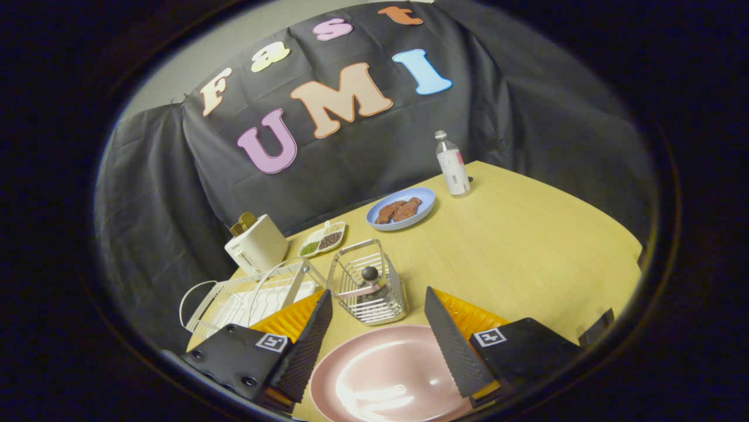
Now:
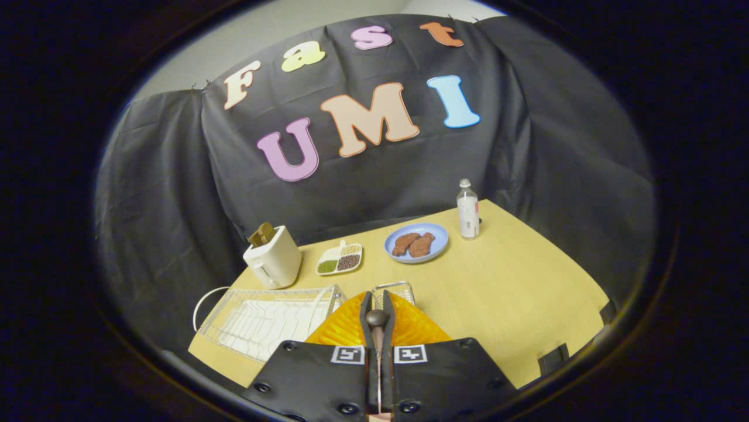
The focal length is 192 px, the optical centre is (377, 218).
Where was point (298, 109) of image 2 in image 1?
[270, 102]
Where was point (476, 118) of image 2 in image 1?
[448, 83]
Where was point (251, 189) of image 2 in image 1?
[237, 186]
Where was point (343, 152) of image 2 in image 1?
[318, 134]
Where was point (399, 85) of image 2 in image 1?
[364, 64]
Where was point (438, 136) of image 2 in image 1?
[412, 105]
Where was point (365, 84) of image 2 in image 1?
[331, 68]
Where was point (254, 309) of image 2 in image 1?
[240, 301]
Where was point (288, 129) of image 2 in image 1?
[263, 122]
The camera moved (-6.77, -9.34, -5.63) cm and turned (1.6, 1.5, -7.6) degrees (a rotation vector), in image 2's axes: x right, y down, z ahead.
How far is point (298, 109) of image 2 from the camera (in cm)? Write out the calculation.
Match in image 1: (270, 102)
Lens distortion: too large to triangulate
Depth ≈ 70.7 cm
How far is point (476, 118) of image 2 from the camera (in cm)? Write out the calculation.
Match in image 1: (448, 83)
Lens distortion: too large to triangulate
Depth ≈ 67.5 cm
